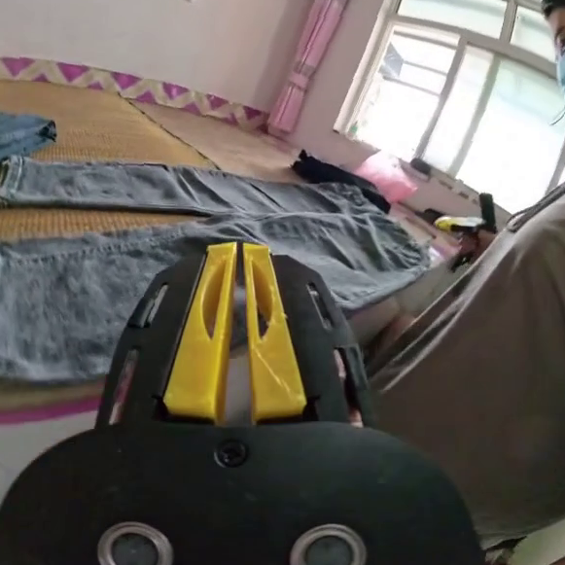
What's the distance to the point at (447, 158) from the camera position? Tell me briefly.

Somewhere near 6.6 feet.

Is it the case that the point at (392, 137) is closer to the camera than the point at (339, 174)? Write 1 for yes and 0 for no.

0

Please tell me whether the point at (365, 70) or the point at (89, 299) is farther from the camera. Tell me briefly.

the point at (365, 70)

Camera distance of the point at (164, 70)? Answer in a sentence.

Its depth is about 6.0 feet.

